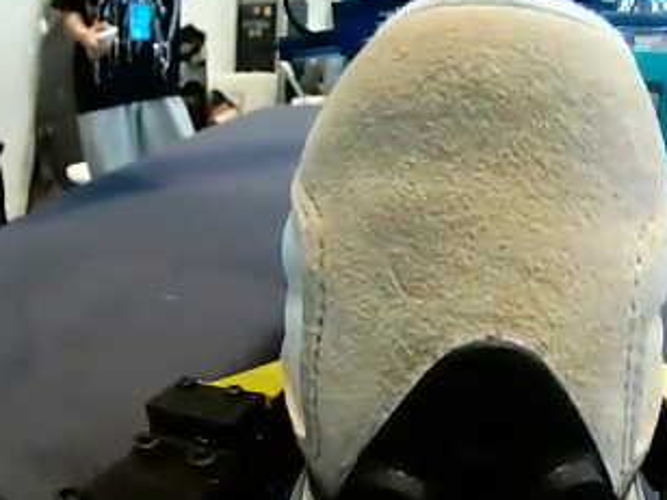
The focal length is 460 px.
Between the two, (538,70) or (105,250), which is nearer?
(538,70)

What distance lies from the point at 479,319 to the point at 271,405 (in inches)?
2.01

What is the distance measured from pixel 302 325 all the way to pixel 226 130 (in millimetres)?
617

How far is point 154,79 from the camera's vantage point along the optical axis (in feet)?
4.098

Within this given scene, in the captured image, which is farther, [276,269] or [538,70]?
[276,269]

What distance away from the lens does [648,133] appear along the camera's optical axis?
62 millimetres

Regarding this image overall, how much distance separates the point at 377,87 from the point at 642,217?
0.160 feet

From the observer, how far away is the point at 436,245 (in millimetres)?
67

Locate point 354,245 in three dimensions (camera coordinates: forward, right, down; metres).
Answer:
(0.073, 0.003, -0.001)

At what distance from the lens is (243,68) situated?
4.678 m

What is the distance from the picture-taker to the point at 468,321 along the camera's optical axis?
0.064 m

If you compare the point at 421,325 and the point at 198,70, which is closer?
the point at 421,325

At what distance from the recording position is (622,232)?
6.2 centimetres

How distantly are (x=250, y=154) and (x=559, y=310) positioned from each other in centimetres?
47.7

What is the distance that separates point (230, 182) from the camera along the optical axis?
407 mm

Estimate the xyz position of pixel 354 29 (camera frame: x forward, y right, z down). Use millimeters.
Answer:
(121, 3, -63)

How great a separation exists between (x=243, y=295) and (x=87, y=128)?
49.11 inches

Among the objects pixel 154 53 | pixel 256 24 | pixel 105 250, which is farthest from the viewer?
pixel 256 24

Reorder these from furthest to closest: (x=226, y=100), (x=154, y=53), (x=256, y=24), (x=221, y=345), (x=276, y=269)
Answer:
(x=256, y=24) > (x=226, y=100) > (x=154, y=53) > (x=276, y=269) > (x=221, y=345)

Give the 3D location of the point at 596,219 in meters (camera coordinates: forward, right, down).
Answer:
(0.062, 0.040, -0.004)

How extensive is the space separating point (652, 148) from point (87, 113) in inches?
55.48

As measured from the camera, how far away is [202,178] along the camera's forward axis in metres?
0.425

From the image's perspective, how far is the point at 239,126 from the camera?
67.7 centimetres
